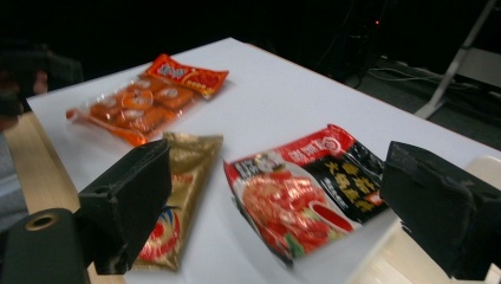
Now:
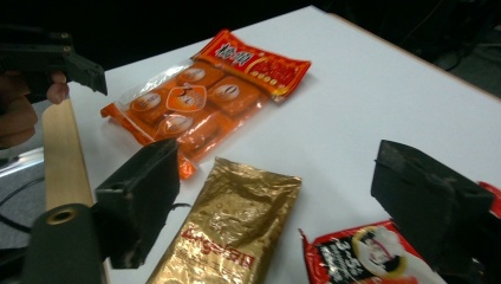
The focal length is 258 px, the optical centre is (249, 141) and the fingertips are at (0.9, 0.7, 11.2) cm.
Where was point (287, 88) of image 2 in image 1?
[213, 89]
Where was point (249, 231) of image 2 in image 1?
[189, 165]
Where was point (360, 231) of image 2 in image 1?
[259, 154]
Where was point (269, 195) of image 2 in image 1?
[202, 148]
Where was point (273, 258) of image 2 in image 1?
[206, 179]
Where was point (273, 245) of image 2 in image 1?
[206, 172]
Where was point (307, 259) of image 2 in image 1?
[227, 171]
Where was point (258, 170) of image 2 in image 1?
[193, 136]
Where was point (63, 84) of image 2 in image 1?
[44, 79]
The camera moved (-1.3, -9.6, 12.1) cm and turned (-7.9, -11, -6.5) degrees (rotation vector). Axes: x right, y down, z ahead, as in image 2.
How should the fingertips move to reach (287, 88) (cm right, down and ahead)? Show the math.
Same point in image 1: (213, 89)
Lens distortion: small
Corrected for the turn = (213, 89) rotated by (7.9, 11, 6.5) degrees = (271, 50)
Shift in y = 50 - 88 = -38 px
Pixels from centre = 50 - 141 = -91 px
Depth = (focal length * move down - pixels from centre * move ahead) / shift = (258 * (-9.6) - (-91) * 12.1) / (-38) = (-2476.8 - (-1101.1)) / (-38) = -1375.7 / (-38) = 36.2 cm
Right of the camera = (x - centre x) * depth / focal length = (287 - 249) * 36.2 / 258 = 5.3 cm
Down from the camera = (y - centre y) * depth / focal length = (88 - 141) * 36.2 / 258 = -7.4 cm
Offset = (right, down, depth) - fingertips = (5.3, -7.4, 36.2) - (0.9, 0.7, 11.2) = (4.4, -8.1, 25.0) cm
If I closed now, would that point be between the fingertips? no
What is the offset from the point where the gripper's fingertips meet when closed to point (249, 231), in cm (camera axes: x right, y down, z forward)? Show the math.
Same point in image 1: (189, 165)
Lens distortion: small
Corrected for the turn = (189, 165) rotated by (7.9, 11, 6.5) degrees = (239, 125)
Shift in y = 125 - 231 = -106 px
Pixels from centre = 125 - 141 = -16 px
Depth = (focal length * move down - pixels from centre * move ahead) / shift = (258 * (-9.6) - (-16) * 12.1) / (-106) = (-2476.8 - (-193.6)) / (-106) = -2283.2 / (-106) = 21.5 cm
Right of the camera = (x - centre x) * depth / focal length = (249 - 249) * 21.5 / 258 = 0.0 cm
Down from the camera = (y - centre y) * depth / focal length = (231 - 141) * 21.5 / 258 = 7.5 cm
Offset = (right, down, depth) - fingertips = (0.0, 7.5, 21.5) - (0.9, 0.7, 11.2) = (-0.9, 6.8, 10.3) cm
If I closed now, would that point be between the fingertips? no
